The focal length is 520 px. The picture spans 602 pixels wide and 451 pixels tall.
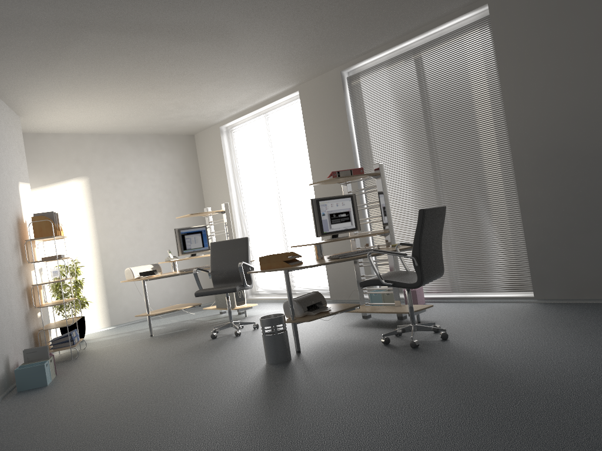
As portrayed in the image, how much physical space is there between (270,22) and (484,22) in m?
2.13

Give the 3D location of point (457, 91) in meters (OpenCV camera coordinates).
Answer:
(1.64, -1.40, 5.47)

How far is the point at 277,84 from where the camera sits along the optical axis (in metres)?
6.93

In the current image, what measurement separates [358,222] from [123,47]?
111 inches

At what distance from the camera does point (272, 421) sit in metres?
2.87

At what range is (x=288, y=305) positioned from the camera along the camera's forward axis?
442 centimetres

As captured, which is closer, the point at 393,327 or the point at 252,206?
the point at 393,327

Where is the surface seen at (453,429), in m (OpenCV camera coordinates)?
(0.71, 0.95, 2.42)

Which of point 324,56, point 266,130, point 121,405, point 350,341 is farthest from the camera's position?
point 266,130

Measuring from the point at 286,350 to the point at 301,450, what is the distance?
1.74 m

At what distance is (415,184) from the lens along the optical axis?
5973mm

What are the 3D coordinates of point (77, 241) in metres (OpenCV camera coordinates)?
(-3.30, 0.23, 7.70)

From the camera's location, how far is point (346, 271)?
269 inches

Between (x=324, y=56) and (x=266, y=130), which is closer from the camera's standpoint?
(x=324, y=56)

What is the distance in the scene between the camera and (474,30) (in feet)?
17.2

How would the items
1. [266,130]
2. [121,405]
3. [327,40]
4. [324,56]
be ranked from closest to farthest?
[121,405]
[327,40]
[324,56]
[266,130]

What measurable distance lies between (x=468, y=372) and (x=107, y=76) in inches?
184

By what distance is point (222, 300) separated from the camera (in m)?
7.10

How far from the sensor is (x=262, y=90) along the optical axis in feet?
23.3

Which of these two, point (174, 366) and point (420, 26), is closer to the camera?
point (174, 366)

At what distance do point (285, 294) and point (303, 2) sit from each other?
4508mm

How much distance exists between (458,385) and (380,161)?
372cm

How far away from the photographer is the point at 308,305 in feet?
15.0
